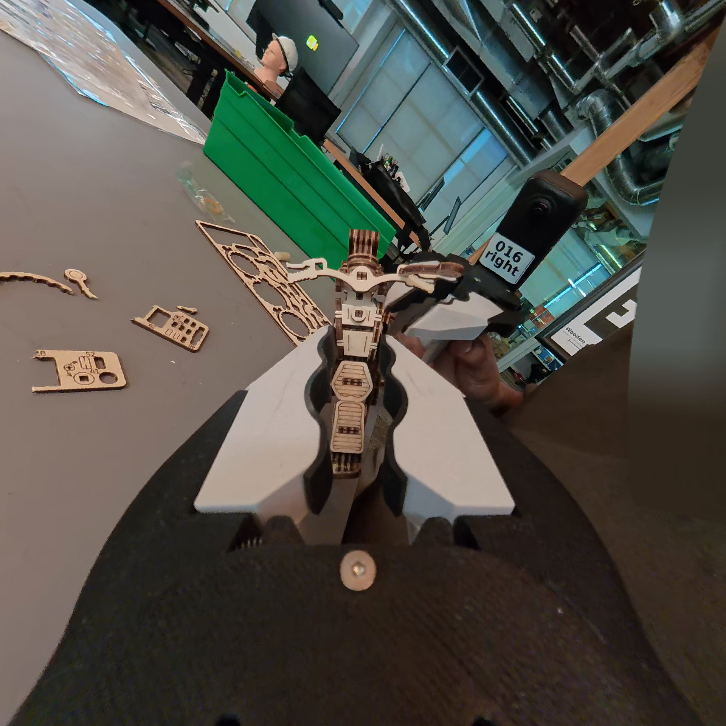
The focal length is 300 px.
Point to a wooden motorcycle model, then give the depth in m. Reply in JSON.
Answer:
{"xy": [351, 377], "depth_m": 0.139}

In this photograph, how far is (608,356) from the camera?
0.844 ft

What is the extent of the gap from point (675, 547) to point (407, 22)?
282.11 inches

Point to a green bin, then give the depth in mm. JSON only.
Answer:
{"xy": [290, 165], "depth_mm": 414}

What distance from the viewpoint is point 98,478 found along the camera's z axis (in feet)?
0.406

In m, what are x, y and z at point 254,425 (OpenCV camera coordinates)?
(-0.030, 0.017, 0.083)

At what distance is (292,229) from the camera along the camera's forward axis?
45.4 cm

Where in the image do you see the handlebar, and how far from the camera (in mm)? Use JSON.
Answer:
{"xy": [355, 276], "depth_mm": 136}

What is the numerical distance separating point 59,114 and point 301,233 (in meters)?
0.257

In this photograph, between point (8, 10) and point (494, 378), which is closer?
point (494, 378)

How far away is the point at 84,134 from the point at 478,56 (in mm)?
6004

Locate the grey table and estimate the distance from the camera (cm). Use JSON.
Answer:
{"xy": [78, 196], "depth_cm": 21.6}

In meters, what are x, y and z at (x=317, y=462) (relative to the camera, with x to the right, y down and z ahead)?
(-0.011, 0.024, 0.073)

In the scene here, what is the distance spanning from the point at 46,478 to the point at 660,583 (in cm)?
25.5

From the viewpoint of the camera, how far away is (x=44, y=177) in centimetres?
20.4

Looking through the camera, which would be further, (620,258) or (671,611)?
(620,258)

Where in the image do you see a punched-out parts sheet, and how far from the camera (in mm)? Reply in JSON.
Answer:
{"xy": [271, 283], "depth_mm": 326}

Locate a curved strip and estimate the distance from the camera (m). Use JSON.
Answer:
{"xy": [35, 279], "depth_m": 0.156}

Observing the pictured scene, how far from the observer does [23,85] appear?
0.253 metres

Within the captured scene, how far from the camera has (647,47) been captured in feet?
6.918

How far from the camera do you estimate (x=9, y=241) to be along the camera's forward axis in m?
0.161

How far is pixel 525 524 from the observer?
0.200 feet

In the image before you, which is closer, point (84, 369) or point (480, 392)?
point (84, 369)
